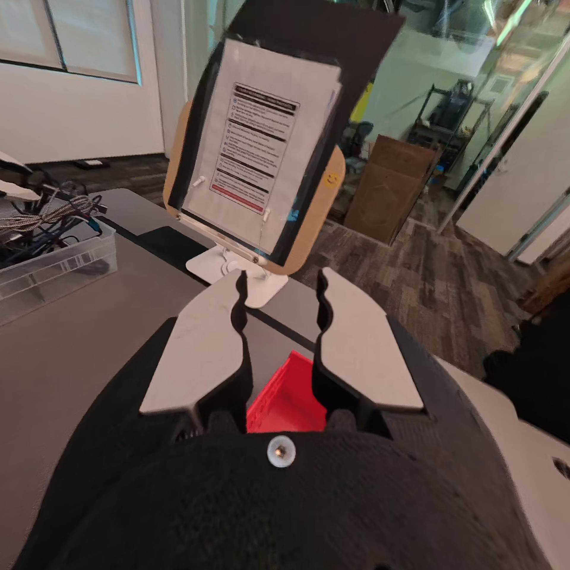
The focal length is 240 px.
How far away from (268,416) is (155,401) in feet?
1.146

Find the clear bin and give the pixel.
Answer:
(58,262)

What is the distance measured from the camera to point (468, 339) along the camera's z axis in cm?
176.5

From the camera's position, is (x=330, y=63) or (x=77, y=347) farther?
(x=77, y=347)

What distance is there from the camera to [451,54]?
14.522 feet

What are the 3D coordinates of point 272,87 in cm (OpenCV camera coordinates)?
(-2.0, -31.1, 37.6)

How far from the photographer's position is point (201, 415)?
64mm

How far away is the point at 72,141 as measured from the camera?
237.9cm

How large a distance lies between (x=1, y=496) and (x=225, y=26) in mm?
4841

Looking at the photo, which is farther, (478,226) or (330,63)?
(478,226)

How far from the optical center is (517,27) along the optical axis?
3.242m

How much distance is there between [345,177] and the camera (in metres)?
4.789

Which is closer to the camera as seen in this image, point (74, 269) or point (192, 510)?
point (192, 510)

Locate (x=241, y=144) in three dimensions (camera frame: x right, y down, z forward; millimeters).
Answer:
(-76, -246, 418)

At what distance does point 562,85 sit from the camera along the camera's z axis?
2765 millimetres

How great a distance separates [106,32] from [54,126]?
1035 millimetres

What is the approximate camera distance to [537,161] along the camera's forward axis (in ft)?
9.750

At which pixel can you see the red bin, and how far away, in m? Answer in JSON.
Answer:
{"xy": [286, 401], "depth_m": 0.391}

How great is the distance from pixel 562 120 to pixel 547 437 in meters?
4.151
